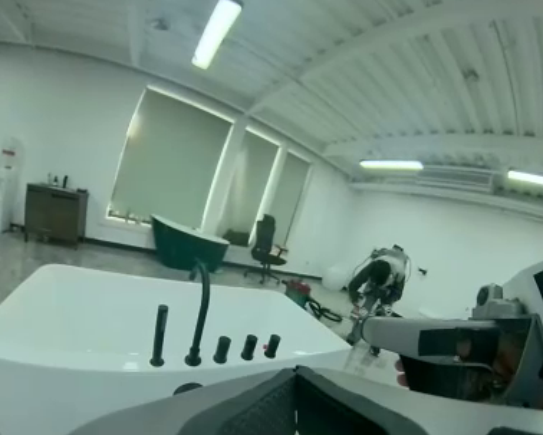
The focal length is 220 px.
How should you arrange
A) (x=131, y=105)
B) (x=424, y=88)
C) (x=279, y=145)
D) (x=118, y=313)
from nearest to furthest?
(x=118, y=313), (x=424, y=88), (x=131, y=105), (x=279, y=145)

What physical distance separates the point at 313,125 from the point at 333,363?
156.66 inches

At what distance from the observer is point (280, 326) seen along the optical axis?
4.634ft

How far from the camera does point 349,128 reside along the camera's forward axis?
359.2 cm

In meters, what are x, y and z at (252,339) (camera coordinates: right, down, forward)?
(-0.076, 0.437, 0.703)

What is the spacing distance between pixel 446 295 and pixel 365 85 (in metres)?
3.530

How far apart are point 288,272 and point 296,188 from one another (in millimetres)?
1918

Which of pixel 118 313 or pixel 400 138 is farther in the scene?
pixel 400 138

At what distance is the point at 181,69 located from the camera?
3159mm

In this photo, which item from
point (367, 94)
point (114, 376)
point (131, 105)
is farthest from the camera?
point (131, 105)

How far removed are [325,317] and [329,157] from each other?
3378mm

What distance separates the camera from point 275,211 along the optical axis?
15.371 feet

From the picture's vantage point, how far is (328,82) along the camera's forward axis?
2627 mm

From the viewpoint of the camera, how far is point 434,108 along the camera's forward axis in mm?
2158

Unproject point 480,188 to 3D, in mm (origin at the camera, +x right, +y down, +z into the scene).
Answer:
(3223, -599, 2594)

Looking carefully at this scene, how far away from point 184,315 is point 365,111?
332.7 centimetres

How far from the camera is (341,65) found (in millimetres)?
2241

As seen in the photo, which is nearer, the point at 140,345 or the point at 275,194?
the point at 140,345

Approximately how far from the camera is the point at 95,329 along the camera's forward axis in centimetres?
89.6

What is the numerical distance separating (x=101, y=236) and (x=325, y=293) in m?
4.294

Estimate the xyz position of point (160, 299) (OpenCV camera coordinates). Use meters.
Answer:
(-0.657, 0.455, 1.136)

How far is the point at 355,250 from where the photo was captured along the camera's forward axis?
16.297ft

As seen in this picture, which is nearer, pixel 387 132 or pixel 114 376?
pixel 114 376
